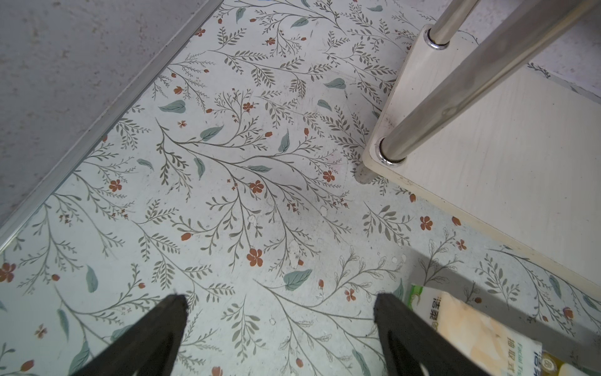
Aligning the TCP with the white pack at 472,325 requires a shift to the right.
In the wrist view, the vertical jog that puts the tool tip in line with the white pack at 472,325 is 3.3 inches down.
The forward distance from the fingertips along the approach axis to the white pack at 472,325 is 1.7 inches.
